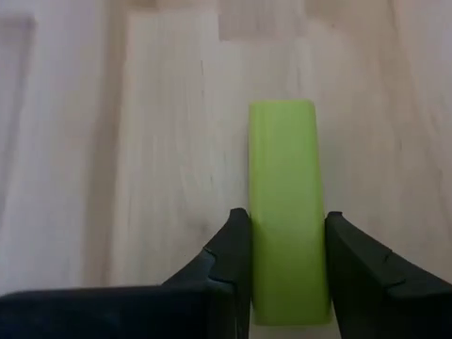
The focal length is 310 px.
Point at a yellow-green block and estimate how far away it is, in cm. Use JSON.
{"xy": [291, 297], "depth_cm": 8.8}
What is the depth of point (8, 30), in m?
0.143
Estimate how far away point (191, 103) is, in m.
0.135
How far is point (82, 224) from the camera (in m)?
0.117
